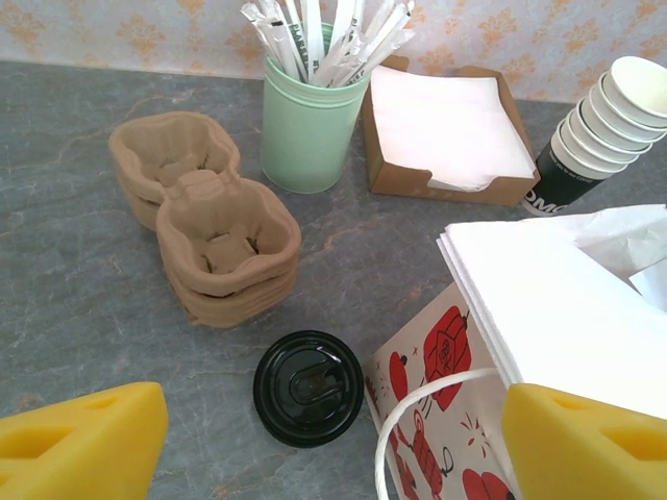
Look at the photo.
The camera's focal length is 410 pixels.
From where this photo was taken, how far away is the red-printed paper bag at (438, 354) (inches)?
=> 9.5
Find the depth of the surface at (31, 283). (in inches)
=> 15.5
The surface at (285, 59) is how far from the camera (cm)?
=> 36.8
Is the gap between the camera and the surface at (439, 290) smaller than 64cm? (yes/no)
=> yes
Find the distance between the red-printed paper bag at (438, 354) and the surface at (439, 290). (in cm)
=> 23.6
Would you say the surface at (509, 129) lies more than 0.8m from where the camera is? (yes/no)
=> no
